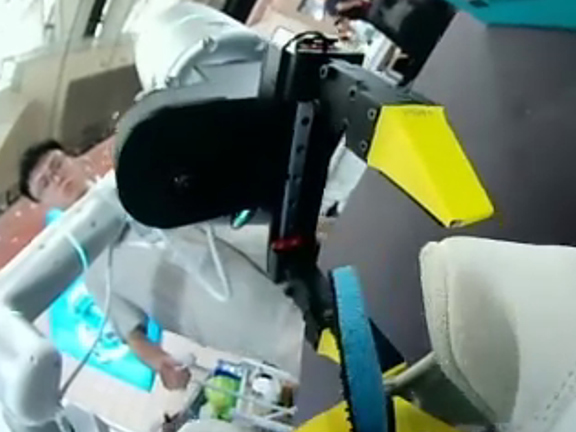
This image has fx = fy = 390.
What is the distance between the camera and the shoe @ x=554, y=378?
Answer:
I'd say 2.2 in.
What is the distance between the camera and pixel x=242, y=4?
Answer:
I'd say 247.0 in.
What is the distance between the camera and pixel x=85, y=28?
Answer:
I'd say 185.9 in.
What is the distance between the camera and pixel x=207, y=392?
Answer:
I'd say 77.6 in.
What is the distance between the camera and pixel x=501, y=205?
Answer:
I'd say 10.2 in.
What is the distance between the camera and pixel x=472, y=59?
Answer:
I'd say 17.8 in.
